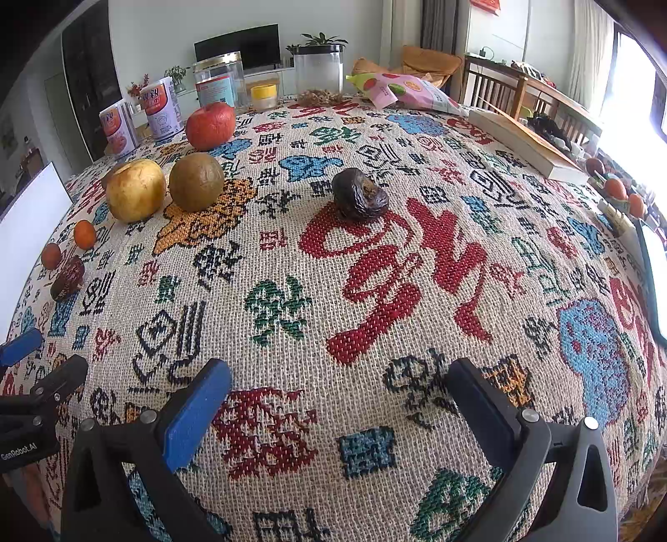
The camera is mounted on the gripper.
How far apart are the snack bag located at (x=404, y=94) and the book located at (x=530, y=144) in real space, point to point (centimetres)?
20.8cm.
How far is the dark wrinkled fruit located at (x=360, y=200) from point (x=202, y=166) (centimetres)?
12.1cm.
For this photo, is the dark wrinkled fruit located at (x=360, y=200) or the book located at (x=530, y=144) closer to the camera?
The dark wrinkled fruit.
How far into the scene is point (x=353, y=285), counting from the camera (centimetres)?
13.6cm.
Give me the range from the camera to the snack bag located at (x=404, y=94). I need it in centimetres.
31.6cm.
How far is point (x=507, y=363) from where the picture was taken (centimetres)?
10.6cm.
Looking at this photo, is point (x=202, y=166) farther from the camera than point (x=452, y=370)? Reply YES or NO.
YES.
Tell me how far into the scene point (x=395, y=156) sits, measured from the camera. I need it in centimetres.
22.8cm.
